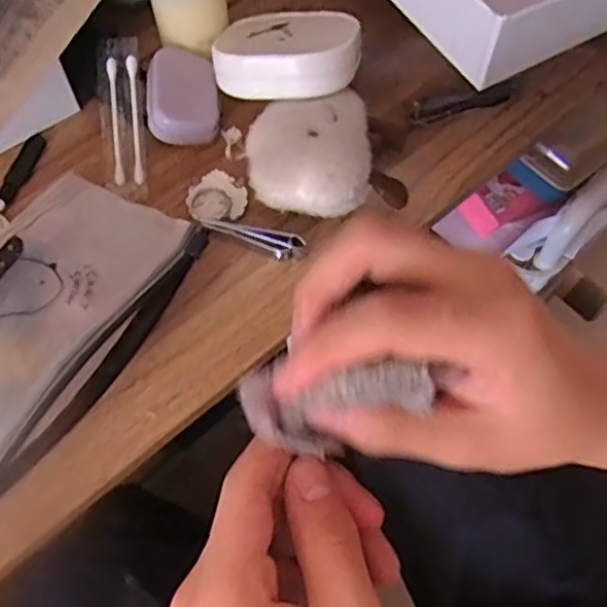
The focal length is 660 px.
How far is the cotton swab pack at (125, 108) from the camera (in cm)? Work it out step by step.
Opposite edges: (119, 37), (124, 196)
Real span ≈ 9.0 cm
Span in pixels = √((124 − 119)² + (196 − 37)²) = 159 px
Depth = focal length × real span / span in pixels = 660 × 9.0 / 159 = 37.4 cm
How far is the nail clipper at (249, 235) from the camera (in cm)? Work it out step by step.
Opposite edges: (201, 224), (305, 248)
Real span ≈ 5.6 cm
Span in pixels = √((305 − 201)² + (248 − 224)²) = 107 px
Depth = focal length × real span / span in pixels = 660 × 5.6 / 107 = 34.5 cm
